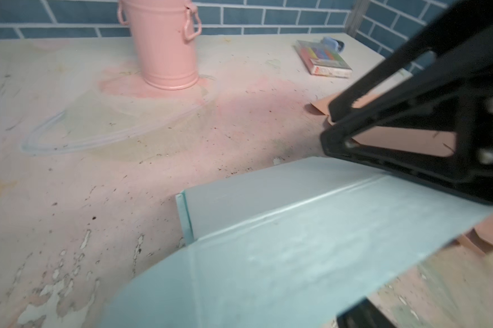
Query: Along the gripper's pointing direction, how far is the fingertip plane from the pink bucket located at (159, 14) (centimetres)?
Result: 24.6 cm
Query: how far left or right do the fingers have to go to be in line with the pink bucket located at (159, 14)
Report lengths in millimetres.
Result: 121 mm left
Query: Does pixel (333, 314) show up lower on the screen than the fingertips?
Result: yes
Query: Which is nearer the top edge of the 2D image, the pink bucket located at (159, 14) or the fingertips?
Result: the pink bucket located at (159, 14)
